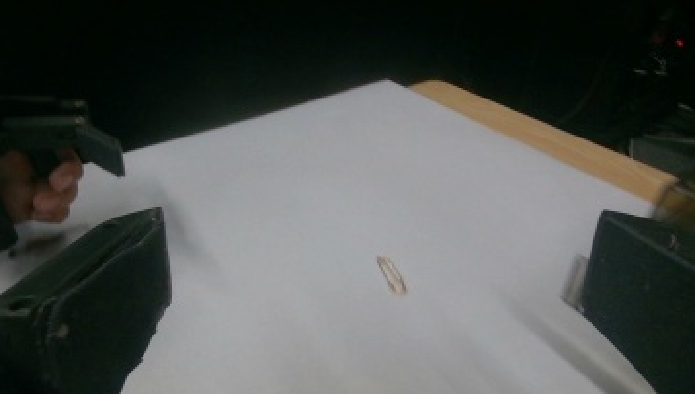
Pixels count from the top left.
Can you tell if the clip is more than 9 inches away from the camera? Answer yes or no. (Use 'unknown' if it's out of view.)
yes
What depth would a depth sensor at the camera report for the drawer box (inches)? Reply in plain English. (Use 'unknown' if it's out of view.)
unknown
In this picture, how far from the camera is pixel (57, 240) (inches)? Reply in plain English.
About 13.6 inches from the camera.
